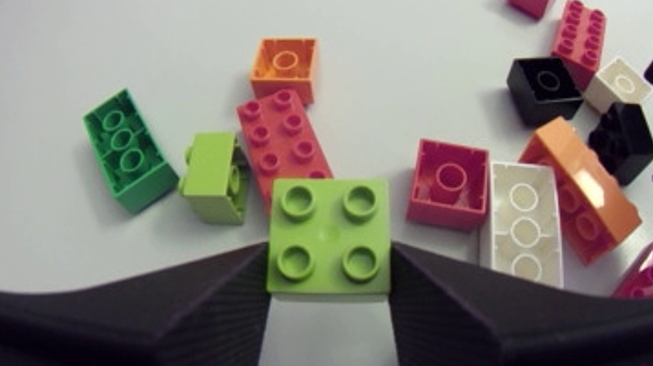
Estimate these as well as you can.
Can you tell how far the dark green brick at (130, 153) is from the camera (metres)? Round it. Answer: 0.19 m.
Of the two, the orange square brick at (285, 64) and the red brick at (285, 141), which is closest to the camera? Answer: The red brick.
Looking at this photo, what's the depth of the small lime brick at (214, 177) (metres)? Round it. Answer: 0.17 m.
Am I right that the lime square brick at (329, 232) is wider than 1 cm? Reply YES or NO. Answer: YES.
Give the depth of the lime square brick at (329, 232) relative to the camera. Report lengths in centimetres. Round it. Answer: 11 cm.
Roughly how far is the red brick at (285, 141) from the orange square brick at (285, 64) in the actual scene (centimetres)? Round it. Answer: 5 cm.
